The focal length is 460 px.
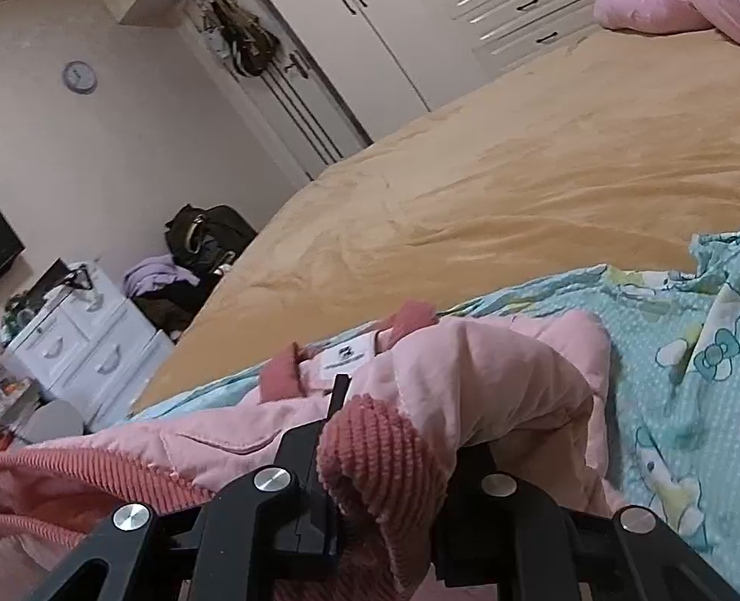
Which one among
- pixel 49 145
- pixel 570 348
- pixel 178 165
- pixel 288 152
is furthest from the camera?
pixel 288 152

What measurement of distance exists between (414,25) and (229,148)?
63.77 inches

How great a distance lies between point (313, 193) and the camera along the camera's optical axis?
1.59 m

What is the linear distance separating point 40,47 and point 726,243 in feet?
10.20

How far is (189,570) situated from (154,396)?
38.83 inches

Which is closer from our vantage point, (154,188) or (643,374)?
(643,374)

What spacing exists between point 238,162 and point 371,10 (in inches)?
58.76

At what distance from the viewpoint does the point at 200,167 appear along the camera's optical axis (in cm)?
281.9

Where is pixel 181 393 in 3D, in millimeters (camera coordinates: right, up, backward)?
(-360, -181, -820)

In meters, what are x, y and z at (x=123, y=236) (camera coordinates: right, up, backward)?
(-1.325, 0.330, -2.203)

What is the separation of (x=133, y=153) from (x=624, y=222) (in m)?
2.68

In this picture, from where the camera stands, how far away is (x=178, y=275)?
196.2cm

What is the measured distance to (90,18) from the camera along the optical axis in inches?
87.59

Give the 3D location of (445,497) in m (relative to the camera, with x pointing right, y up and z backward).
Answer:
(0.014, -0.037, -0.080)

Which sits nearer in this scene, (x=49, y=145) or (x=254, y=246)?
(x=254, y=246)

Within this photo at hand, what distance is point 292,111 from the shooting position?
10.150ft

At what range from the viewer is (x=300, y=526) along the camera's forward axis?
7.5 cm

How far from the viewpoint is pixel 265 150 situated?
11.284 feet

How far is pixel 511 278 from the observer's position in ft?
1.67

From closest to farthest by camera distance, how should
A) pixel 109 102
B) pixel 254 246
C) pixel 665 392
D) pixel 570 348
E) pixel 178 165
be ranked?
pixel 665 392
pixel 570 348
pixel 254 246
pixel 109 102
pixel 178 165

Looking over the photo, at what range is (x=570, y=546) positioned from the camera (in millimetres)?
63

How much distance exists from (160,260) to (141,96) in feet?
4.45

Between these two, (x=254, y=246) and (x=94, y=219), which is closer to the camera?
(x=254, y=246)
